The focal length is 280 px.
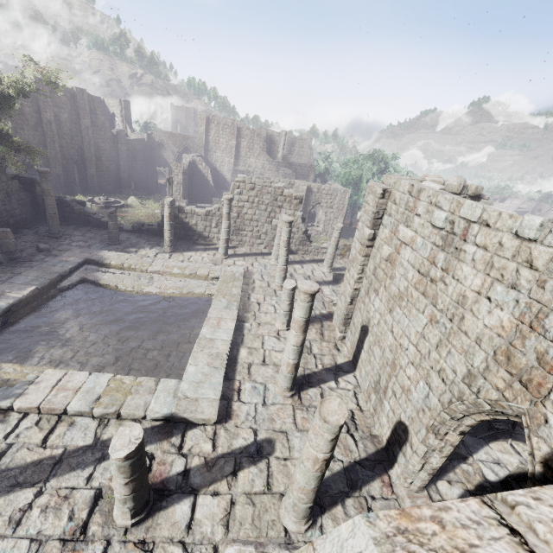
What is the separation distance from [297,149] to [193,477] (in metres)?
58.2

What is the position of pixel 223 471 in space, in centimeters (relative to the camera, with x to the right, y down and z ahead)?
(-128, 469, 666)

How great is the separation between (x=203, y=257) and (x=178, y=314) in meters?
6.30

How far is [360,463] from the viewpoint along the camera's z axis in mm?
7426

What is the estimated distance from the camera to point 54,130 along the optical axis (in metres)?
32.7

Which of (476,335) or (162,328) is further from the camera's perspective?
(162,328)

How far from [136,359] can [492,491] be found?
1121cm

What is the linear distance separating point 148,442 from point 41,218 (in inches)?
756

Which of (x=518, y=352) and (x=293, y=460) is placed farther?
(x=293, y=460)

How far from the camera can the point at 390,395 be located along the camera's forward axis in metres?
7.97

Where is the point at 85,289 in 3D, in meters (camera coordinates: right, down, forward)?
(-8.97, 0.63, 12.95)

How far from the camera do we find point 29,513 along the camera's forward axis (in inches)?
213

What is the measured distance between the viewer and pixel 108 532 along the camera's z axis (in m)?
5.36

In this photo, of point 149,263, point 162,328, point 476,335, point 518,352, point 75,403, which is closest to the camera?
point 518,352

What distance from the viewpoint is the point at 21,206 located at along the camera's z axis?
56.9 ft

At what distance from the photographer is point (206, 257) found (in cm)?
1781

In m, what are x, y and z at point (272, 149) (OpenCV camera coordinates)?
(-0.78, -25.41, 55.50)

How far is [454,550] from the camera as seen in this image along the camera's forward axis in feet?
2.85

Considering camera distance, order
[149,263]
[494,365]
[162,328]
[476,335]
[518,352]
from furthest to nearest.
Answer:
[149,263] > [162,328] > [476,335] > [494,365] > [518,352]

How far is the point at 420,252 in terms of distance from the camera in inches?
293

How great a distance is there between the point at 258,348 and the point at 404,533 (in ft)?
33.2

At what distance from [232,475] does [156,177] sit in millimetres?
49581

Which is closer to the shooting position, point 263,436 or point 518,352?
point 518,352
